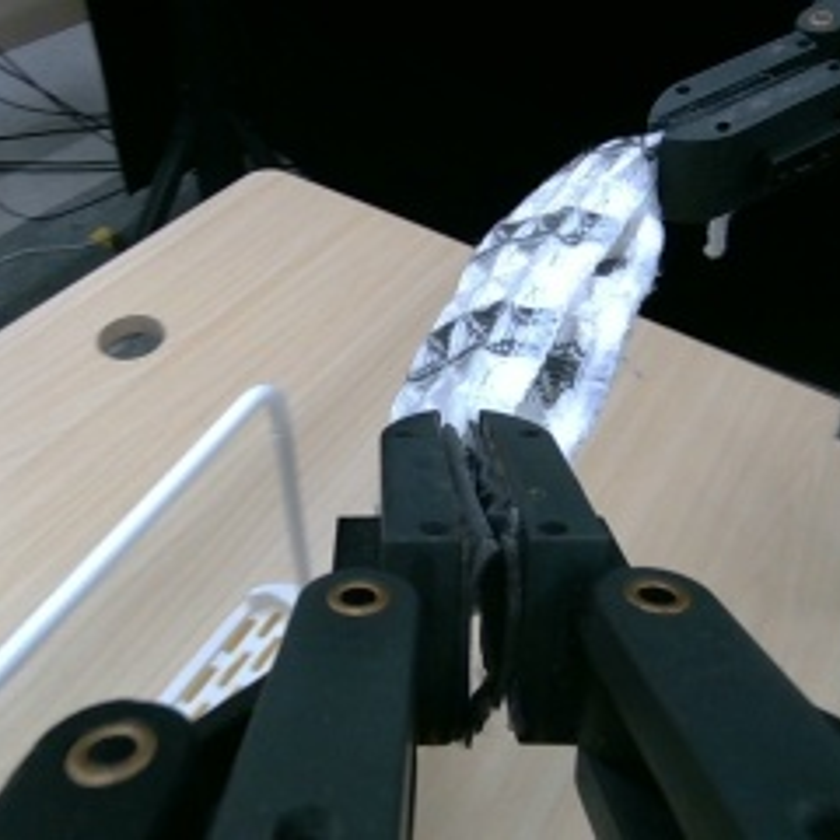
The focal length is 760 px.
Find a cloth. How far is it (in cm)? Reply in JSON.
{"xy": [519, 351], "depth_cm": 13.7}
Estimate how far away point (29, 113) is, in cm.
206.4
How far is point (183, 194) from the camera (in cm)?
170.7
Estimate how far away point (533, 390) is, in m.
0.134
